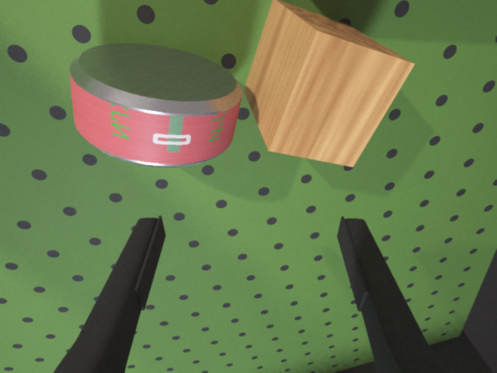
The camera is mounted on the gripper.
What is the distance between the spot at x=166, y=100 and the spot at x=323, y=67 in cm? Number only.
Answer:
7.0
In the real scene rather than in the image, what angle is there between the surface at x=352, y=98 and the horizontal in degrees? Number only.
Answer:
0
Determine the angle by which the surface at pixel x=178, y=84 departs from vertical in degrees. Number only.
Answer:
0
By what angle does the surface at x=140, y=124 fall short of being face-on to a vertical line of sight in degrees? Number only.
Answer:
11
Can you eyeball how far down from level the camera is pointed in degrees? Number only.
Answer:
50
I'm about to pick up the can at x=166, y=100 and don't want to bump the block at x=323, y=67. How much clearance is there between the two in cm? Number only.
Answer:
1.2
